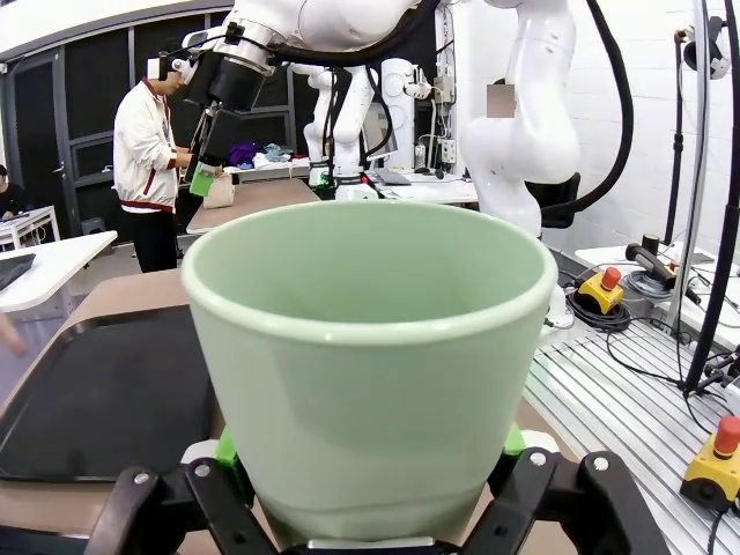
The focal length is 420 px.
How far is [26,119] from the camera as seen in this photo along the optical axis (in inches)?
138.15

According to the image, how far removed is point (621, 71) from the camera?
1.835ft

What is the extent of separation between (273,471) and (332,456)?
0.018 m

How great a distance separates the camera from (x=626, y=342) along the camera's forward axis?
0.731 meters

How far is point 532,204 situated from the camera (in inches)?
27.78

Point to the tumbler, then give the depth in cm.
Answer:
(364, 348), 6.1 cm

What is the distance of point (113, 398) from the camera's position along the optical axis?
1.273ft

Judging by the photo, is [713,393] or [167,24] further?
[167,24]

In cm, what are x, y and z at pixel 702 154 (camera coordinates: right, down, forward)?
(53.9, -21.2, 49.7)

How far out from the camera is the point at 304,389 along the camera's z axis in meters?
0.066

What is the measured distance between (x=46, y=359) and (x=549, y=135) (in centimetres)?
80.9

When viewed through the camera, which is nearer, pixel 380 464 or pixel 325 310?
pixel 380 464

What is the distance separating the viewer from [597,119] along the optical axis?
2.733m

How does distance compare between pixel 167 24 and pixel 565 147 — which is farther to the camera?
pixel 167 24

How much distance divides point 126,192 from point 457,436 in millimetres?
2232

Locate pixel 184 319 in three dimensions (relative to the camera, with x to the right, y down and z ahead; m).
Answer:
(-0.264, 0.049, 0.560)

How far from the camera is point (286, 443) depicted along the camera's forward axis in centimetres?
7.5

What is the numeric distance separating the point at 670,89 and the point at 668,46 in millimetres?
303
